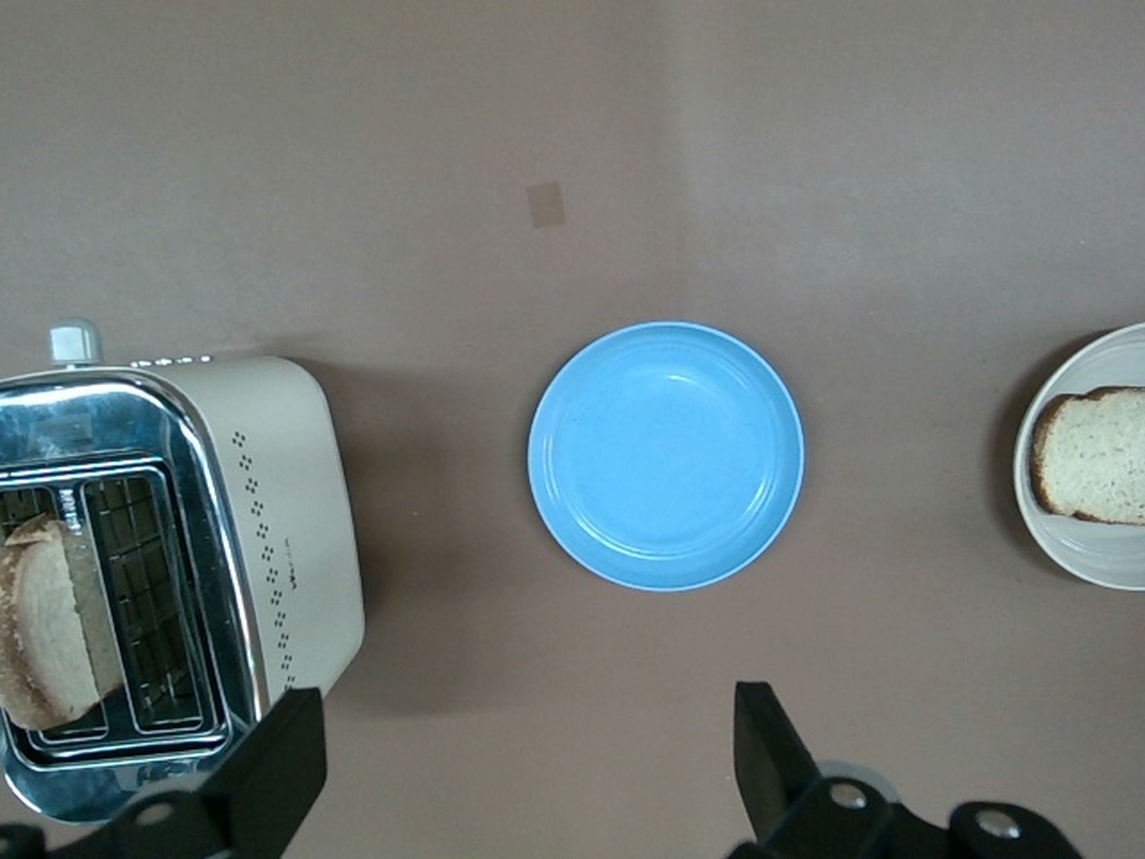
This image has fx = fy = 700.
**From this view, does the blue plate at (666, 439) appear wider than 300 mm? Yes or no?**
no

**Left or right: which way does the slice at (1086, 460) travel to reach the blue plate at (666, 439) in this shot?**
left

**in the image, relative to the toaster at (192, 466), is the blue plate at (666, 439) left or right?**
right

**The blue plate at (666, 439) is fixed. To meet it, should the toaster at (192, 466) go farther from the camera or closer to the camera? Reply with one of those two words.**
farther

